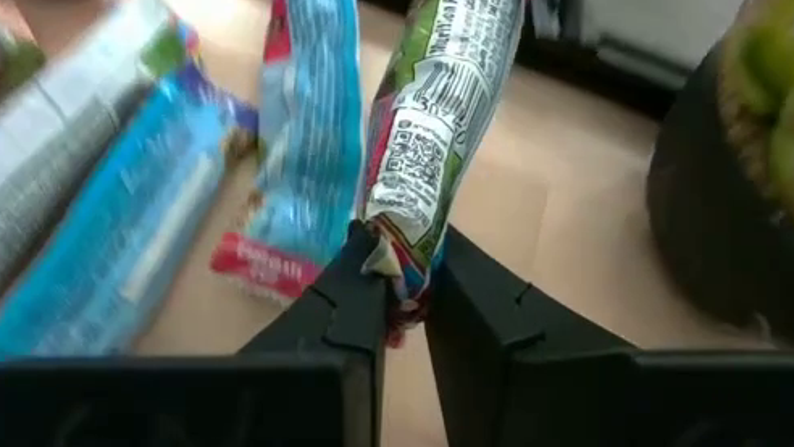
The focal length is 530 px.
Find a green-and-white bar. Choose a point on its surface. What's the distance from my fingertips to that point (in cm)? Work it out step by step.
Where the fingertips would meet: at (414, 247), depth ≈ 10.9 cm
Green-and-white bar: at (439, 81), depth ≈ 10.2 cm
Forward = object depth - fingertip depth = 10.2 - 10.9 = -0.7 cm
Right of the fingertips ≈ 0.4 cm
Down from the fingertips ≈ -3.3 cm
Distance = √(forward² + right² + down²) = √((-0.7)² + 0.4² + (-3.3)²) = 3.4 cm
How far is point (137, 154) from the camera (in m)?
0.143
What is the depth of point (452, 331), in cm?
8.1
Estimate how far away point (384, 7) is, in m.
0.221
